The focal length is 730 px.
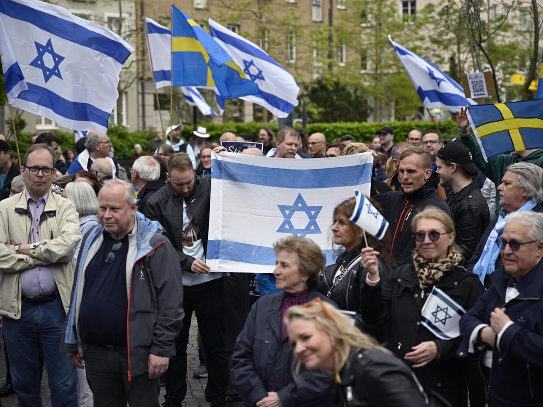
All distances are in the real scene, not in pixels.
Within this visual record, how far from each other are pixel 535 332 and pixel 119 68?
19.3 feet

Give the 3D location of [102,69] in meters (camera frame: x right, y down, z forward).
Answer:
(-1.94, -1.54, 8.43)

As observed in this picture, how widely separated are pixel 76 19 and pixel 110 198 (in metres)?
4.02

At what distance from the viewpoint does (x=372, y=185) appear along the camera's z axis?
7408 mm

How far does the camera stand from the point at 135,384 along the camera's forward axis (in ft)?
16.8

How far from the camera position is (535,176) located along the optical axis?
543 centimetres

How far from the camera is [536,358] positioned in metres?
3.99

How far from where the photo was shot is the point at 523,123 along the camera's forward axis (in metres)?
7.19

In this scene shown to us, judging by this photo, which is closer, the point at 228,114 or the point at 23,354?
the point at 23,354

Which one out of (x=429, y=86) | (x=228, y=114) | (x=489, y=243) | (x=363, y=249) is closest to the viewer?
(x=363, y=249)

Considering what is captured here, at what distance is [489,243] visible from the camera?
5533mm

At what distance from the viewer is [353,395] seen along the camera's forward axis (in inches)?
124

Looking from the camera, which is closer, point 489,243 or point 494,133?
point 489,243

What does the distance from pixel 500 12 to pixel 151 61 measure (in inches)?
1362

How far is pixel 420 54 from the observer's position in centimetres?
3817

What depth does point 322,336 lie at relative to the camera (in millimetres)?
3173

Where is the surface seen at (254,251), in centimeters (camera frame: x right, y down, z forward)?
(-16, 44, 671)

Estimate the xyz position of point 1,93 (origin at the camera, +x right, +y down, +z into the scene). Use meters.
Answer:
(-6.31, -2.58, 17.16)

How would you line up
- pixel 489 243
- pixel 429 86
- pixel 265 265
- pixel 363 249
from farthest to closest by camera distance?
pixel 429 86 → pixel 265 265 → pixel 489 243 → pixel 363 249

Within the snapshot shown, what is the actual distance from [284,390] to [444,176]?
10.7 feet

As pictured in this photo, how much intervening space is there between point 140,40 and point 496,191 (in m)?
26.9

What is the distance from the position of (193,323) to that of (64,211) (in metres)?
4.69
